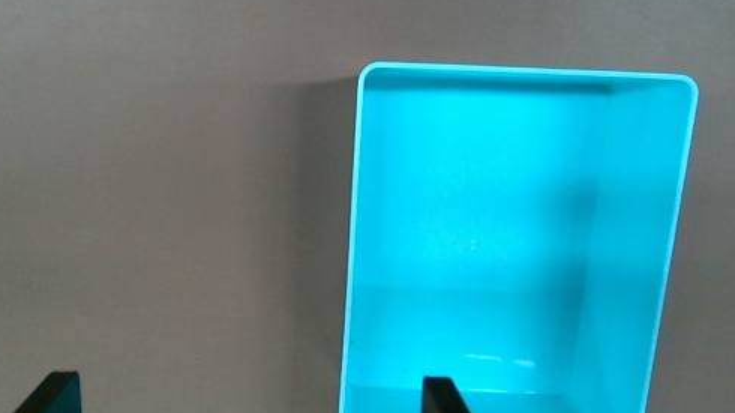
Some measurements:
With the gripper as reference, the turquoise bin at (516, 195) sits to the right.
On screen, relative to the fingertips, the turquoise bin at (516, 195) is higher.
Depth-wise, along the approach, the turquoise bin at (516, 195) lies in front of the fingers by 35.9 cm.
